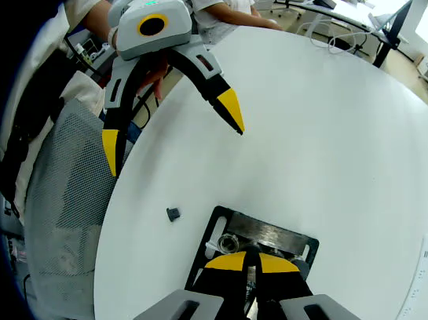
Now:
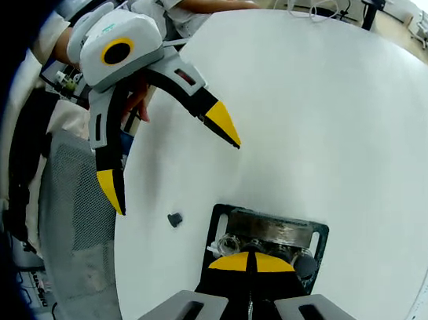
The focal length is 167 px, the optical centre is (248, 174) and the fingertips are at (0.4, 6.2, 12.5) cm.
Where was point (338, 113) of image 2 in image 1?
[340, 137]
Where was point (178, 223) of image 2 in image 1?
[175, 218]
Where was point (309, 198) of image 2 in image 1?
[305, 211]
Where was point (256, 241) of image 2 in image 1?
[254, 242]
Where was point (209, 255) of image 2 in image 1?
[201, 255]
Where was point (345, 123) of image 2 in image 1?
[345, 147]
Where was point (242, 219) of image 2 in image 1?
[242, 220]
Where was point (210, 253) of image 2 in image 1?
[203, 253]
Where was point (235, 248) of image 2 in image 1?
[233, 247]
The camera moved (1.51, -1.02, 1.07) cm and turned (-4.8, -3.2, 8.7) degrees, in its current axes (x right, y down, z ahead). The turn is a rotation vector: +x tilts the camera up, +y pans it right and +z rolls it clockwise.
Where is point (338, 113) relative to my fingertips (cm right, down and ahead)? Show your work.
Same point in image 1: (340, 137)
Lens distortion: too large to triangulate
Depth ≈ 20.2 cm
Right of the camera ≈ 12.8 cm
Down from the camera ≈ -8.7 cm
Offset = (right, down, depth) - fingertips = (12.8, -8.7, 20.2) - (0.4, 6.2, 12.5) = (12.4, -14.9, 7.7) cm
Between the fingers? no
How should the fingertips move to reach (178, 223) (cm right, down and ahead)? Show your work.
Same point in image 1: (175, 218)
Lens distortion: too large to triangulate
Depth ≈ 19.9 cm
Right of the camera ≈ -9.3 cm
Down from the camera ≈ 6.5 cm
Offset = (right, down, depth) - fingertips = (-9.3, 6.5, 19.9) - (0.4, 6.2, 12.5) = (-9.7, 0.3, 7.4) cm
Between the fingers? no
